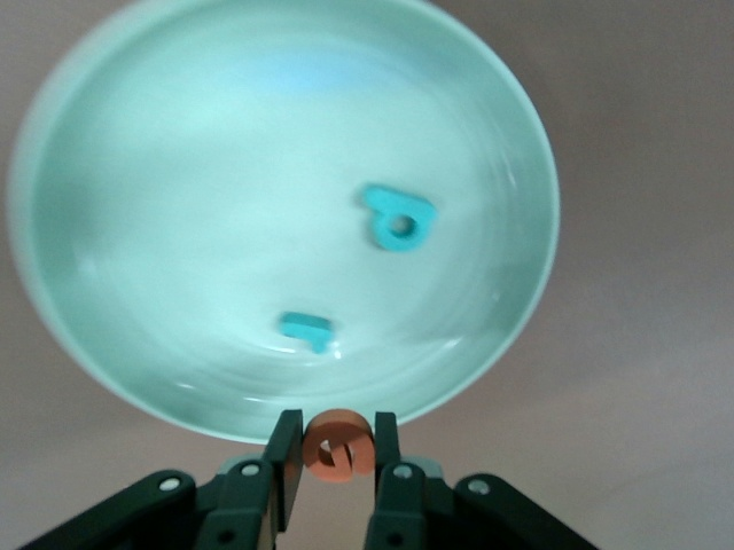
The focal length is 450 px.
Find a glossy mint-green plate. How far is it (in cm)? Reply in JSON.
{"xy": [200, 151], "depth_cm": 16.1}
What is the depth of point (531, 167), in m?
0.169
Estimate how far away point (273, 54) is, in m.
0.146
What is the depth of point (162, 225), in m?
0.173
